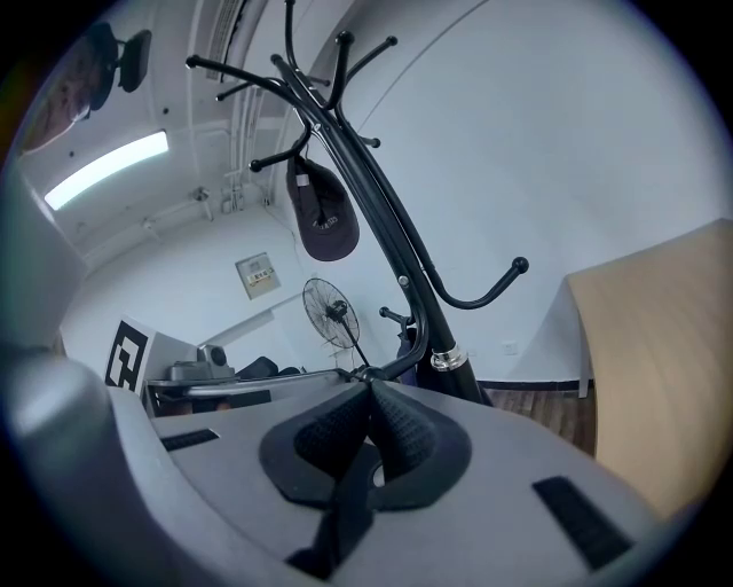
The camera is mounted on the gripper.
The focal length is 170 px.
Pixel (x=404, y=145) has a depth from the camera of 84 cm.
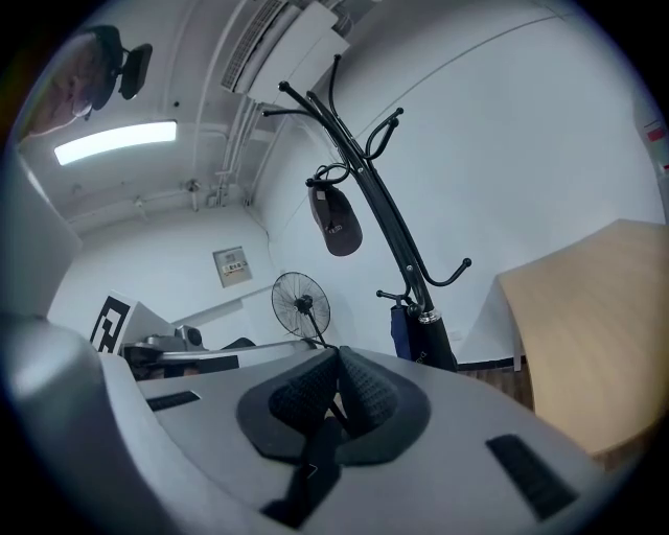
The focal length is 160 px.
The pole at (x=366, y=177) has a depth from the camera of 33 cm.
